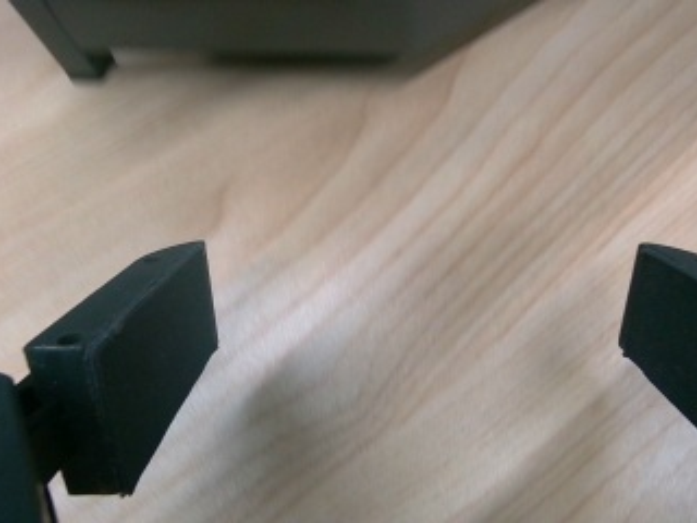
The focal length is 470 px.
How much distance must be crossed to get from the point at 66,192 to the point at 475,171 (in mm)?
138

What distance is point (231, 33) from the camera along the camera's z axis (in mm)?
165

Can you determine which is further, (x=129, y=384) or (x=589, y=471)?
(x=589, y=471)

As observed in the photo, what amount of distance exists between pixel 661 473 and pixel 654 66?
14.0 centimetres

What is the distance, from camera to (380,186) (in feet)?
0.497

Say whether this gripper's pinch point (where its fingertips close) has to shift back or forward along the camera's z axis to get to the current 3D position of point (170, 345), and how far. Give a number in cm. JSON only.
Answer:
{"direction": "back", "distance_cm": 2.9}

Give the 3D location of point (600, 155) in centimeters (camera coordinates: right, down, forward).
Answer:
(8.2, -3.4, 14.8)

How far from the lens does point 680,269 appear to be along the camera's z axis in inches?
3.05

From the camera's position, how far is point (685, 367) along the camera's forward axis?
7.7 centimetres

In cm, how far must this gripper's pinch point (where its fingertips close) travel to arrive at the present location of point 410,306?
1.9

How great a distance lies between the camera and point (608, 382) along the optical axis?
0.375ft

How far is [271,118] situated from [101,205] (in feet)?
0.211

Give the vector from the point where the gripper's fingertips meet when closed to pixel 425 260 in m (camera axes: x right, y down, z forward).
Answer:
(0.006, -0.008, 0.024)

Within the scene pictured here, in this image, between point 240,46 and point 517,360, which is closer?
point 517,360

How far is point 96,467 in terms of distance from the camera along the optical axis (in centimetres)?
6.9

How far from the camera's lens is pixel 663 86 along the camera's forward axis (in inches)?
6.27

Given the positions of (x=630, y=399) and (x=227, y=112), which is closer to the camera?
(x=630, y=399)

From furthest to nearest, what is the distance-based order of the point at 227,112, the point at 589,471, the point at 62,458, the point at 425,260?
the point at 227,112 → the point at 425,260 → the point at 589,471 → the point at 62,458

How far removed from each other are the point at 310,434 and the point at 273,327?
3.1cm

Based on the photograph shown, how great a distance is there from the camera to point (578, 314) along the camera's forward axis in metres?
0.124

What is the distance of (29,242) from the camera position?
6.25 inches

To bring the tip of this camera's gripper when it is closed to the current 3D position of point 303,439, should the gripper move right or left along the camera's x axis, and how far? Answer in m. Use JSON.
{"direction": "left", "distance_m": 0.028}

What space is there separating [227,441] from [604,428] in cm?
9.3

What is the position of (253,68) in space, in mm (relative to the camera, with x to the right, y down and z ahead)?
(-37, -75, 187)

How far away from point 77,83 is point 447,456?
7.65 inches

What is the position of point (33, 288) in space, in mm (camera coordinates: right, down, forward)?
(-96, 8, 150)

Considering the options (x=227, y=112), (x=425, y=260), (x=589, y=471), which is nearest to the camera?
(x=589, y=471)
